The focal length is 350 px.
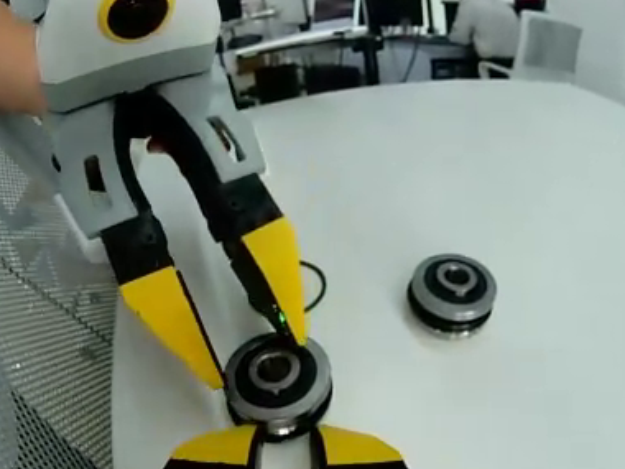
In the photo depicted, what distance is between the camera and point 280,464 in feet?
0.35

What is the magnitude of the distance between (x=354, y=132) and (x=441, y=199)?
174mm

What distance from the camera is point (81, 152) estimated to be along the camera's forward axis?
0.11 m

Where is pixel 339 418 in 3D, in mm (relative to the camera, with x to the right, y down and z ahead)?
(12, 72, 123)

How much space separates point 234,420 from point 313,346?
0.142 ft

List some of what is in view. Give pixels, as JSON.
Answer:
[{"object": "black rubber ring", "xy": [280, 420]}]

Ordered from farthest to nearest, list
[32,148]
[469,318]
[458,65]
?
1. [458,65]
2. [32,148]
3. [469,318]

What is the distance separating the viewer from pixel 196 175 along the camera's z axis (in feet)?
0.45

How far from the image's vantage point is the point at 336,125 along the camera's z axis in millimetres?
416

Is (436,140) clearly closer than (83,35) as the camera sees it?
No

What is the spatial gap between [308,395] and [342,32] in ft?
2.09

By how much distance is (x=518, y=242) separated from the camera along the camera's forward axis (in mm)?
201

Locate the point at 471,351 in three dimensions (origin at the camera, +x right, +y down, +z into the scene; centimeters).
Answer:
(7.3, 5.2, 14.1)

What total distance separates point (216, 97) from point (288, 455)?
0.494 ft

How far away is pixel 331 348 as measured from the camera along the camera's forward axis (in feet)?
0.50

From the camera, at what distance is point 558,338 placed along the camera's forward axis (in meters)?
0.14

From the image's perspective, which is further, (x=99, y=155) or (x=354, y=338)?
(x=354, y=338)

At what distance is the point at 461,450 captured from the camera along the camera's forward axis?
104 mm
